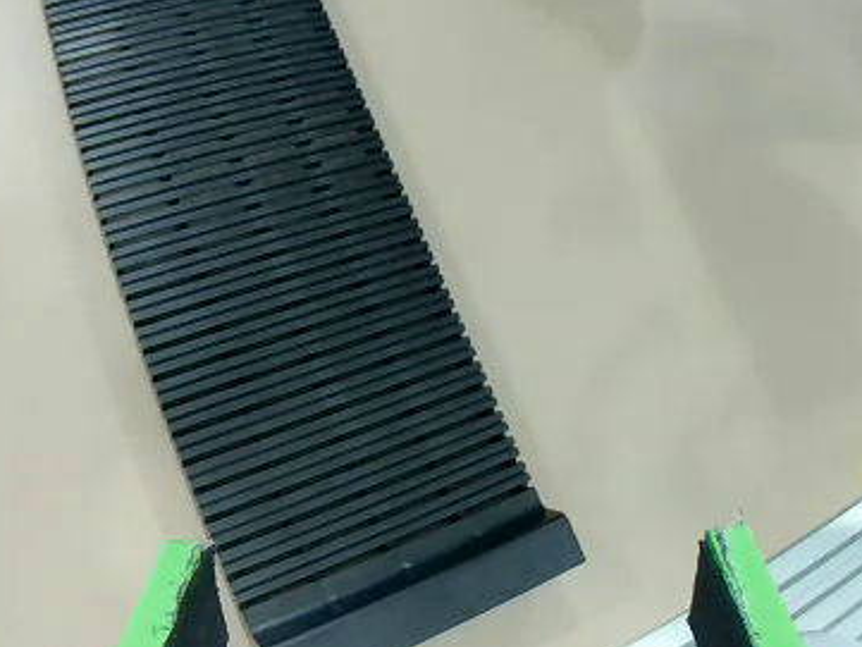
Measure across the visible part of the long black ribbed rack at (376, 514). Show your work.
Actual size ≈ 17.4 cm
Edge pixels: (134, 328), (407, 207)
Size in the image = sqrt((407 - 134)^2 + (328 - 207)^2) = 299 px
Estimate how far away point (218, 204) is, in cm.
47.7
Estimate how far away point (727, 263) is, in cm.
61.4
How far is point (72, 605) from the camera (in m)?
0.396
